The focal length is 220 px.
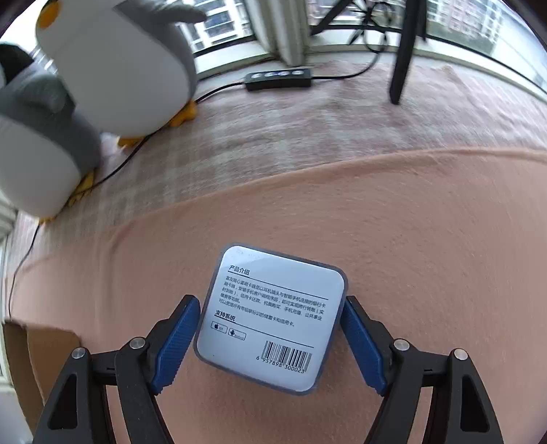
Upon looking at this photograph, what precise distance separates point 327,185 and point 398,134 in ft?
0.28

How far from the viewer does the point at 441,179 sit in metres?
0.14

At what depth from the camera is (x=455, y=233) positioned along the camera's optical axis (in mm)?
121

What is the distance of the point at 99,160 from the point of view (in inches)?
8.23

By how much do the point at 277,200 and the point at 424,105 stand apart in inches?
7.34

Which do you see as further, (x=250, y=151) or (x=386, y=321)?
(x=250, y=151)

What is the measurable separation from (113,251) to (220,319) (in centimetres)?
13.4

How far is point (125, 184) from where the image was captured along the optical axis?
19.0 centimetres

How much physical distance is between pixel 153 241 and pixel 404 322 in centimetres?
18.6

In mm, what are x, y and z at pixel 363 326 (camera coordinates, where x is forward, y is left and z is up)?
(82, -38, -43)

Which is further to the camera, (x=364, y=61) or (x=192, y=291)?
(x=364, y=61)

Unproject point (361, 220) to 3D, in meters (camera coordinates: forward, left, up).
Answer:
(0.137, -0.057, 0.002)

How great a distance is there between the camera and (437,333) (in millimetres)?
101

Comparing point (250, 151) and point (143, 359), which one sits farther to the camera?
point (250, 151)

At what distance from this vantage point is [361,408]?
0.305ft

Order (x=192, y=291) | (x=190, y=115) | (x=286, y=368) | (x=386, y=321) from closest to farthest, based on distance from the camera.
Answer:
(x=286, y=368), (x=386, y=321), (x=192, y=291), (x=190, y=115)

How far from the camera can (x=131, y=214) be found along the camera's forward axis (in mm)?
173

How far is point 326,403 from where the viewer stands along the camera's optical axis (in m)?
0.10

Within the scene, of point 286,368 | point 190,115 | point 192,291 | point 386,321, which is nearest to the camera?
point 286,368

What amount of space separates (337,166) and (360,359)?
0.12 m

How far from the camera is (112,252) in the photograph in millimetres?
162

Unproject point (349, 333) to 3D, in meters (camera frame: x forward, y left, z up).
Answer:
(0.092, -0.036, -0.052)

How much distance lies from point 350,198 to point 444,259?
7.9 cm
